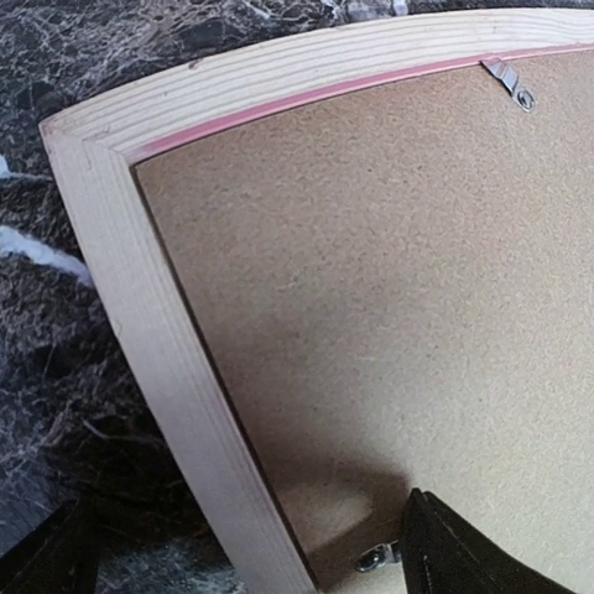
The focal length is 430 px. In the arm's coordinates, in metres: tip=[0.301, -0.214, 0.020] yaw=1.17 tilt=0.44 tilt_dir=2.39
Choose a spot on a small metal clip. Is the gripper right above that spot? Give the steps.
Small metal clip: pixel (500, 68)
Going straight down, the gripper lands at: (249, 518)
Offset right in the picture: about 0.085 m
Offset up in the picture: about 0.126 m
Picture right, in the arm's axes = (cos(yaw), sin(yaw)) = (cos(1.17), sin(1.17)) = (0.390, 0.921)
Picture up, in the arm's axes = (-sin(yaw), cos(yaw)) = (-0.921, 0.390)
Move = offset right * picture right + offset up * picture up = 0.085 * (0.390, 0.921) + 0.126 * (-0.921, 0.390) = (-0.083, 0.127) m
New position = tip + move = (0.301, -0.214) + (-0.083, 0.127) = (0.218, -0.087) m
Length of the move = sqrt((-0.083)^2 + 0.127^2) = 0.152 m
Lined up (within 0.02 m)? 0.152 >= 0.02, so no
